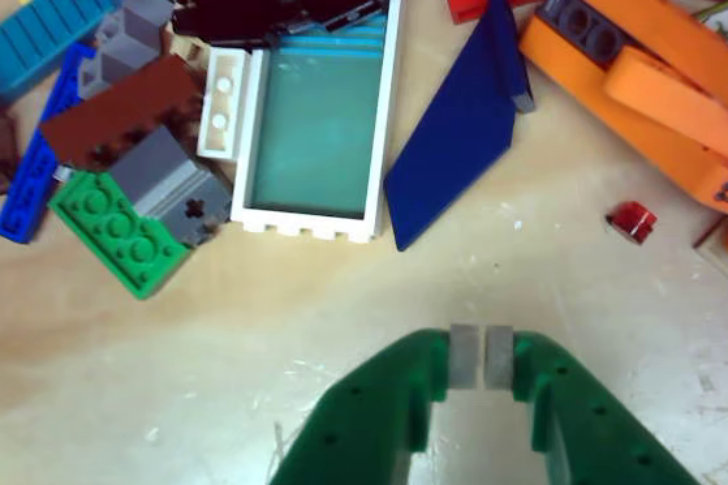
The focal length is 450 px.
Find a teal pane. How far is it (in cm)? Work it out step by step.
Pixel: (318, 116)
Edge pixels: (264, 105), (376, 119)
Size in pixels = sqrt((376 - 264)^2 + (119 - 105)^2) = 113 px
Actual size ≈ 3.0 cm
Distance from the camera = focal length * actual size / size in pixels = 450 * 3.0 / 113 = 11.9 cm
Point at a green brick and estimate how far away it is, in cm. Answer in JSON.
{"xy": [132, 244], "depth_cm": 11.8}
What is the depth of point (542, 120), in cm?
11.7
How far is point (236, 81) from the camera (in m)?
0.11
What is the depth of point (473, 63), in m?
0.12
